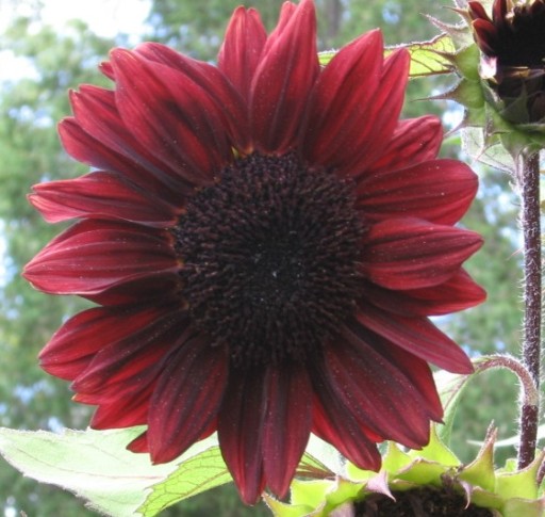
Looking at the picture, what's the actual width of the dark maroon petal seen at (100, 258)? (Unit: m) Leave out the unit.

0.023

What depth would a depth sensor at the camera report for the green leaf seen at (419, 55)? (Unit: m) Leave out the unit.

0.539

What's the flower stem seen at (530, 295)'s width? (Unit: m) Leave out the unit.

0.006

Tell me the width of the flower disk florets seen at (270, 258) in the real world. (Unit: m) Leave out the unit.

0.059

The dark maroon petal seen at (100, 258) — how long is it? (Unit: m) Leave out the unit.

0.047

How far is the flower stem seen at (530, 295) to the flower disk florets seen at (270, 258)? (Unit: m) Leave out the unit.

0.099

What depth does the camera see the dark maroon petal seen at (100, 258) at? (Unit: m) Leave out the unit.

0.487

